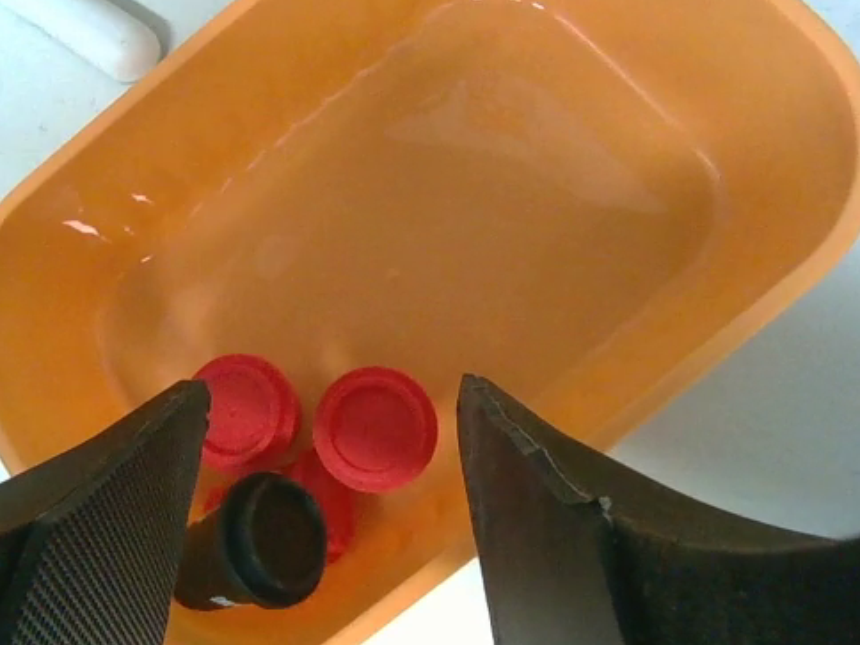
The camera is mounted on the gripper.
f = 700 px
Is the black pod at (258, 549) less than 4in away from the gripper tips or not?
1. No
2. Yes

2

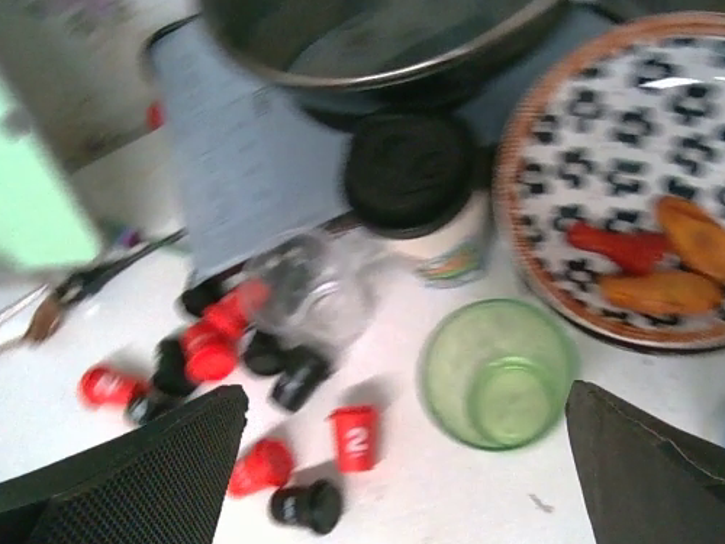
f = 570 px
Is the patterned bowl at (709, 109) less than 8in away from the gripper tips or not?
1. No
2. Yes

1

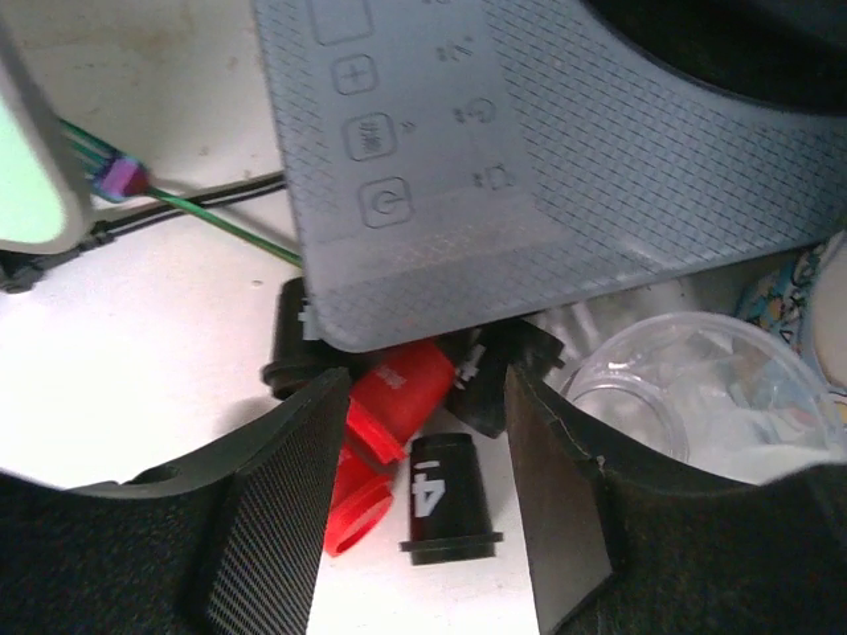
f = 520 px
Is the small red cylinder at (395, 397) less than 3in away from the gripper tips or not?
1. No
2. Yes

2

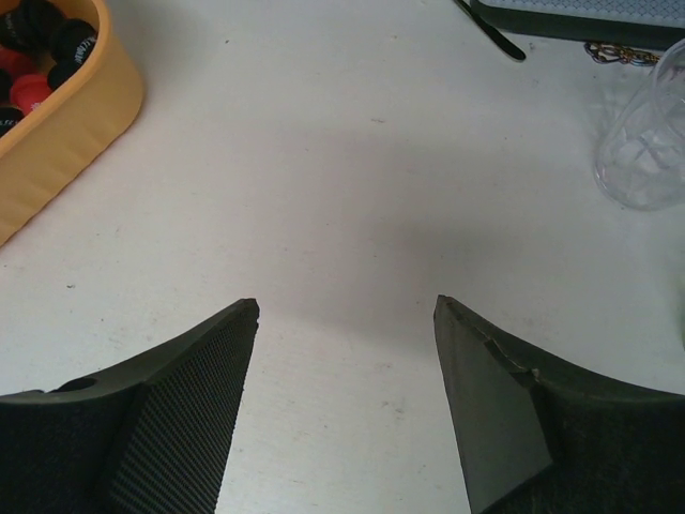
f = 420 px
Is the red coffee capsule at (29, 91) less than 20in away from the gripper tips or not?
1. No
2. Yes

2

